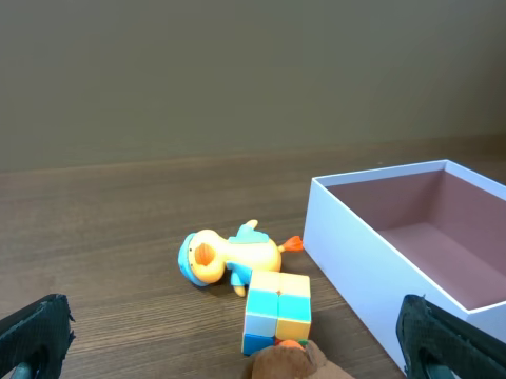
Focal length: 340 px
**Suppose the image is a map with north at the top. Is the yellow duck toy located at x=242, y=253 north of the brown plush located at x=280, y=362?**
Yes.

**Rejecting the object shown lower in the frame, which of the yellow duck toy located at x=242, y=253 or the brown plush located at x=280, y=362 would be chosen?**
The yellow duck toy.

